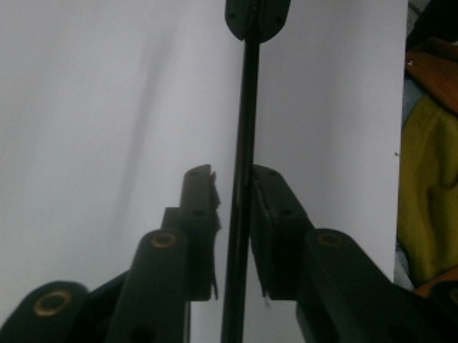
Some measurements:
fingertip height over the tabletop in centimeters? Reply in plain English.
The drop is 5.9 cm.

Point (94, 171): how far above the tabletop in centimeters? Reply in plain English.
Its height is 0.0 cm.

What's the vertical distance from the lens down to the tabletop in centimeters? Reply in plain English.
It's 16.9 cm up.

